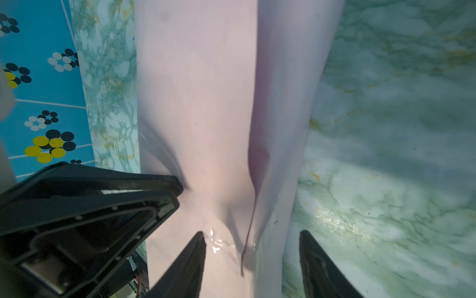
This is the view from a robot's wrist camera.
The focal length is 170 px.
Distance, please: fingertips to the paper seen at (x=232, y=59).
roughly 8.7 cm
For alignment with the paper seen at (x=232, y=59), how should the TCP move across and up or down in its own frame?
0.6 cm to the left, then 8.6 cm up
